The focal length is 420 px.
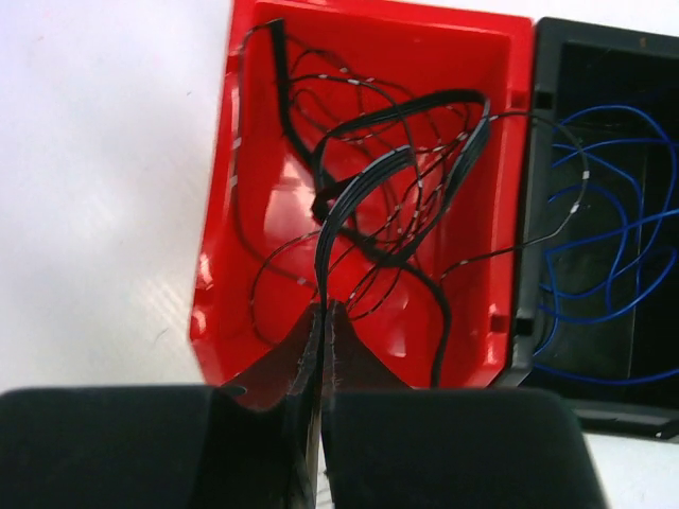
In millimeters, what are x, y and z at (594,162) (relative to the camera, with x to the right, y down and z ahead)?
(150, -56, 247)

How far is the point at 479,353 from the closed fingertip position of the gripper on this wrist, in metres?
0.07

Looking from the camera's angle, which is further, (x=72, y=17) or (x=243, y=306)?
(x=72, y=17)

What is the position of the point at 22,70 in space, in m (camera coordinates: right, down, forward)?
(-0.177, -0.104, 0.230)

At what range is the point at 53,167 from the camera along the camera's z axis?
0.756ft

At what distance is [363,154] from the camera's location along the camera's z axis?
0.783 ft

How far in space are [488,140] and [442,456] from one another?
0.18 metres

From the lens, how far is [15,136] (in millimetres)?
229

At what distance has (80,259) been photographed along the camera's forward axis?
0.755 ft

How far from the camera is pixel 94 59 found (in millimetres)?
233

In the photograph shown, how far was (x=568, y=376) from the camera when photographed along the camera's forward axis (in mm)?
236

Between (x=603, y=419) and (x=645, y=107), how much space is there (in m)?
0.17

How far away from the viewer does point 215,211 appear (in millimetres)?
162

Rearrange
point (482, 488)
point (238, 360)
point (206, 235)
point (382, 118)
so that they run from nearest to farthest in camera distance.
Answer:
point (482, 488)
point (206, 235)
point (238, 360)
point (382, 118)

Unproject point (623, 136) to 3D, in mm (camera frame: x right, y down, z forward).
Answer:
(168, -72, 247)

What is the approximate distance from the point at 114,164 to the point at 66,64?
0.205 ft

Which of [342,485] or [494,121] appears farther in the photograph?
[494,121]

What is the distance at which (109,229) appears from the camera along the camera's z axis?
0.23 metres

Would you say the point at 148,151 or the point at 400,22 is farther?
the point at 148,151

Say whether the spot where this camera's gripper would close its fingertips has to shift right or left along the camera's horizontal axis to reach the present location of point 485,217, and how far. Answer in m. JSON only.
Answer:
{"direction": "right", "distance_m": 0.067}

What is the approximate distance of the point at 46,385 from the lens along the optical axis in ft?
0.74

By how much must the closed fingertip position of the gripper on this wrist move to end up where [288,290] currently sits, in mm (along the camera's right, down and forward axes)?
(-25, -1, 86)

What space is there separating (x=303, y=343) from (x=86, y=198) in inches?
7.59

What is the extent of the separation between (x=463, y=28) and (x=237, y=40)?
3.57 inches

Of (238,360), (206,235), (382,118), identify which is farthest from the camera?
(382,118)

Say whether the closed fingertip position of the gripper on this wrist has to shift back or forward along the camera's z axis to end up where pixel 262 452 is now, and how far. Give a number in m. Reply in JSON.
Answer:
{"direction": "back", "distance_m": 0.100}

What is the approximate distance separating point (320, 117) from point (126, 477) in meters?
0.22
